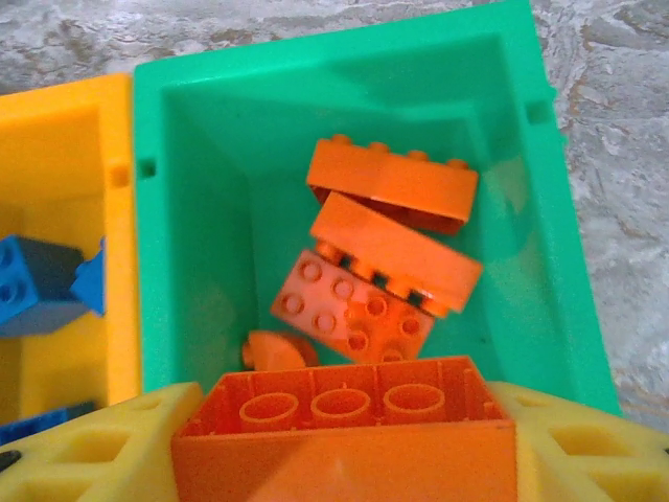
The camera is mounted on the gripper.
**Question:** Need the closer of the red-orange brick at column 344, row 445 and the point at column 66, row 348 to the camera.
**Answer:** The red-orange brick at column 344, row 445 is closer to the camera.

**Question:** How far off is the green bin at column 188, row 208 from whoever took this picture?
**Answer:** Approximately 13.0cm.

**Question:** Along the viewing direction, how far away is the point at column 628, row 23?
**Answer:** 18.8cm.

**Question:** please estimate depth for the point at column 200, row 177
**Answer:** 14.1cm, roughly.

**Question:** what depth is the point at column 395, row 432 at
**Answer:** The camera is 6.3cm from the point at column 395, row 432.

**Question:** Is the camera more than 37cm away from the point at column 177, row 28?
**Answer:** No.

